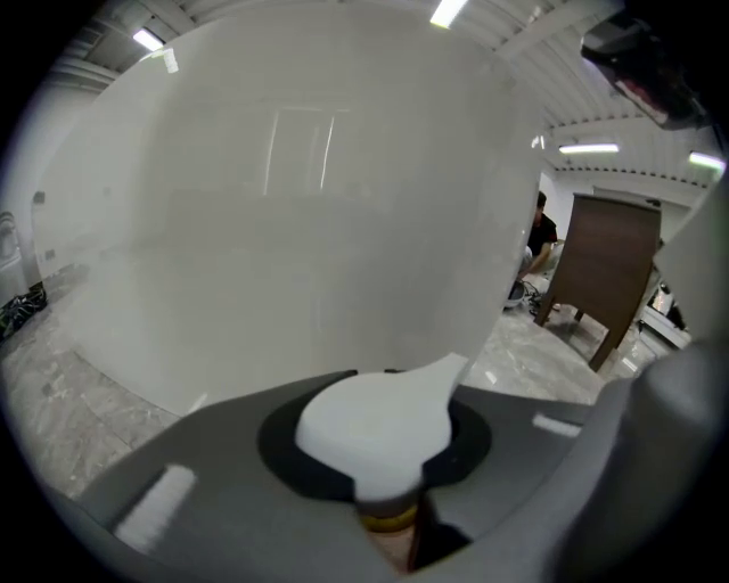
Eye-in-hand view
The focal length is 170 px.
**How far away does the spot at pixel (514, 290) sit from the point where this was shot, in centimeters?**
Its depth is about 96.8 centimeters.

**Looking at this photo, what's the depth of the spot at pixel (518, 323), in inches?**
Somewhere near 28.7 inches.

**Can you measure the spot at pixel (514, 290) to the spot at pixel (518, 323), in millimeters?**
359 millimeters

